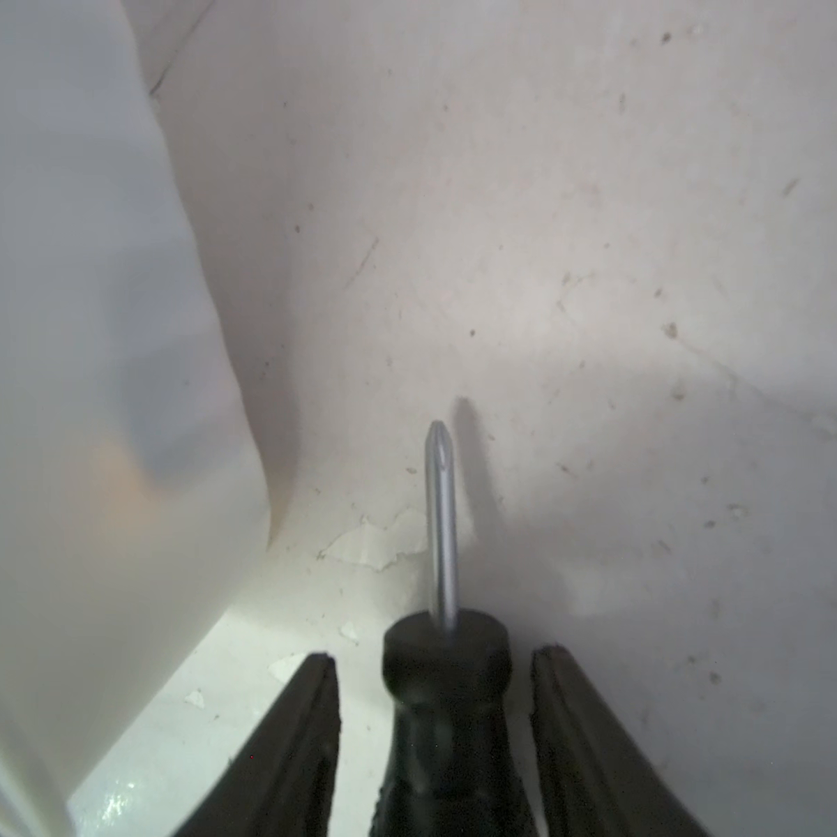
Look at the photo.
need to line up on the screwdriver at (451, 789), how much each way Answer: 0.3 cm to the right, 0.2 cm down
